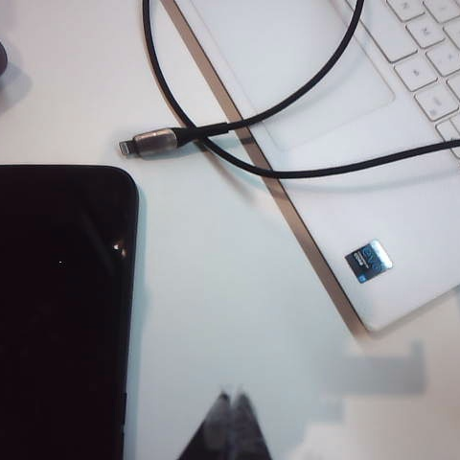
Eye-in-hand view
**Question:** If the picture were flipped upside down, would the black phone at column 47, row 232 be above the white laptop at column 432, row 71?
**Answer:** Yes

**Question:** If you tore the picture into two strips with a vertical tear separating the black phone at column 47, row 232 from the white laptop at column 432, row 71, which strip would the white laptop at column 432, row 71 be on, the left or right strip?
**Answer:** Right

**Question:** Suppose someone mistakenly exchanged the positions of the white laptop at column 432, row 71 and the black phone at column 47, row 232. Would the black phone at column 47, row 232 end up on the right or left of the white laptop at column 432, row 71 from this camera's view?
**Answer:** Right

